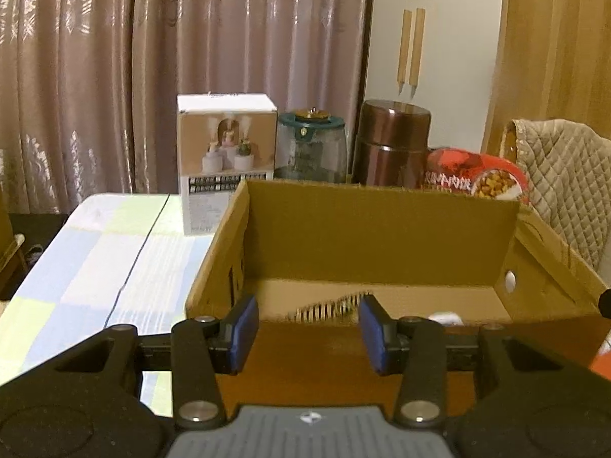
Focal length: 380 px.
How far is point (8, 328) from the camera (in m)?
0.30
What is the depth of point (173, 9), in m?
1.16
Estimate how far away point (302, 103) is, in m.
1.41
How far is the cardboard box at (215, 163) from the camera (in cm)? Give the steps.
Actual size ~ 13.0 cm
Edges: (178, 164), (273, 163)
Size in pixels = sqrt((273 - 178)**2 + (164 - 163)**2) = 95 px
Depth = focal length * actual size / size in pixels = 380 * 13.0 / 95 = 52.0 cm
